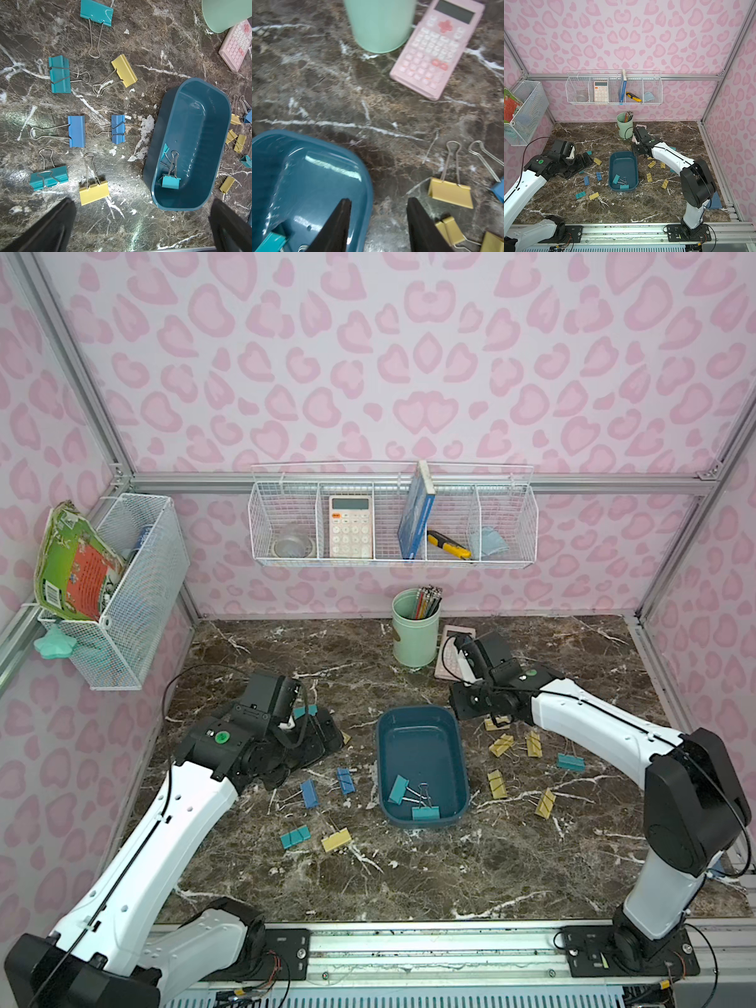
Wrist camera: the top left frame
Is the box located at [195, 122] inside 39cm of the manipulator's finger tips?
Yes

